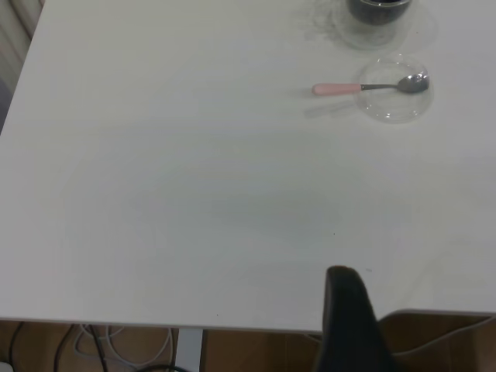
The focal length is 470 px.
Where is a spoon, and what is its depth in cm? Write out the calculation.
Position in the image: (415, 83)
Opposite edges: (314, 94), (429, 82)
Apparent size = √((429 − 314)² + (94 − 82)²) = 116 px
True size ≈ 13.2 cm
Distance = focal length × true size ÷ apparent size = 470 × 13.2 ÷ 116 = 53.5 cm
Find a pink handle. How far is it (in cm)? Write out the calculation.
Position in the image: (321, 89)
Opposite edges: (312, 89), (360, 89)
Apparent size = 360 − 312 = 48 px
True size ≈ 5.5 cm
Distance = focal length × true size ÷ apparent size = 470 × 5.5 ÷ 48 = 53.9 cm
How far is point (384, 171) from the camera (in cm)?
51.0
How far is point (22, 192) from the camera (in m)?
0.515
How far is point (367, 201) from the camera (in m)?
0.497
